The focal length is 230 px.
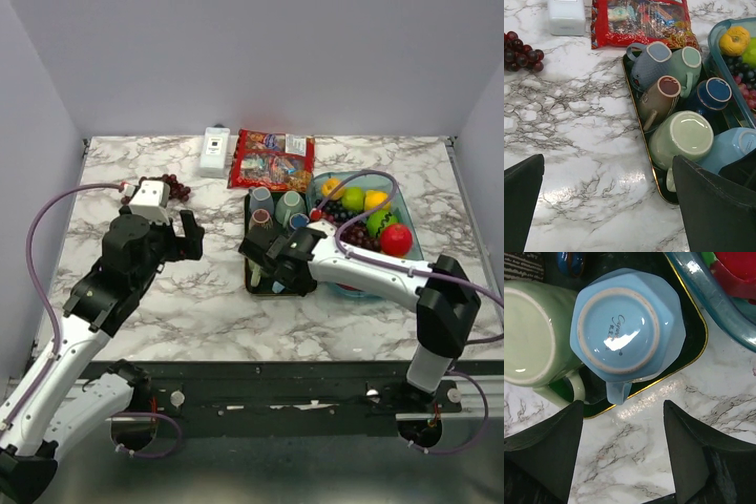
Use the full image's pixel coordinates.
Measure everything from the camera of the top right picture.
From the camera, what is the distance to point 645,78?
434 millimetres

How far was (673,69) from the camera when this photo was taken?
465 millimetres

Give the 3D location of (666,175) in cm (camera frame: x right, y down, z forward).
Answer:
(6.5, 8.9, 41.2)

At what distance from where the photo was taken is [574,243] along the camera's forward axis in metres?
0.345

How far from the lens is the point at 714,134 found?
47.3 cm

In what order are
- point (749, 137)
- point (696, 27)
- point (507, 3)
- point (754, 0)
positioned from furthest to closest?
1. point (754, 0)
2. point (696, 27)
3. point (507, 3)
4. point (749, 137)

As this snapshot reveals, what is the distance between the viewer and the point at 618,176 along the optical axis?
0.400m

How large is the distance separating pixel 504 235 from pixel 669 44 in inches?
19.74

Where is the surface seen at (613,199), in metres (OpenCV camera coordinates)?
(-0.029, 0.125, 0.383)

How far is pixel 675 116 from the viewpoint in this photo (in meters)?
0.364

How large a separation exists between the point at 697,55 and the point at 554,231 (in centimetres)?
40.9

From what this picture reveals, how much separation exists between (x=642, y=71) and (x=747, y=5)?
458 mm

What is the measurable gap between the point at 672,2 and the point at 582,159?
1.349 ft

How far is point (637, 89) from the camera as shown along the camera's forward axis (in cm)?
46.7

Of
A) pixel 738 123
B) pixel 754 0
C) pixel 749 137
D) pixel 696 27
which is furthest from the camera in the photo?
pixel 754 0

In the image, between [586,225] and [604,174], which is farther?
[604,174]

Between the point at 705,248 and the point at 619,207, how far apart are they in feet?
0.990

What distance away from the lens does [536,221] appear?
0.344 metres

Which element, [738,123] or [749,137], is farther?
[738,123]

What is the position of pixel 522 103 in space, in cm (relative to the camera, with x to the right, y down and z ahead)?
(-19.8, -4.2, 41.0)

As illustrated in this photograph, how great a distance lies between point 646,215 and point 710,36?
0.364 m

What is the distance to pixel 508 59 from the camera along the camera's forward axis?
38.0 cm

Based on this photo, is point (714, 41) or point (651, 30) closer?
point (714, 41)
